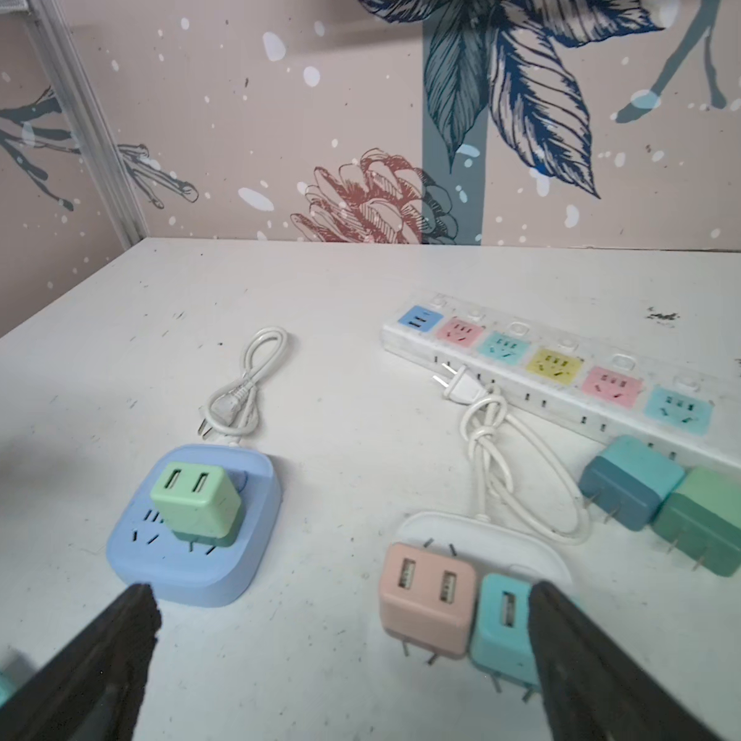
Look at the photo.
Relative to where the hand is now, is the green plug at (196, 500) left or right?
The answer is left.
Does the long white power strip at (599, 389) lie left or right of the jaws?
My answer: right.
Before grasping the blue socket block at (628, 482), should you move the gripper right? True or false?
True
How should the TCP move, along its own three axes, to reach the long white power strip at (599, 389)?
Move 198 mm to the right, 70 mm down and 207 mm forward.
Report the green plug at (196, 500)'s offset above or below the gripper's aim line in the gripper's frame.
The up/down offset of the green plug at (196, 500) from the tool axis, in gripper coordinates, is 79 mm down.
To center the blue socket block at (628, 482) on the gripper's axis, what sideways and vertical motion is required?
To center the blue socket block at (628, 482) on the tool axis, the gripper moves 181 mm to the right and 90 mm down.
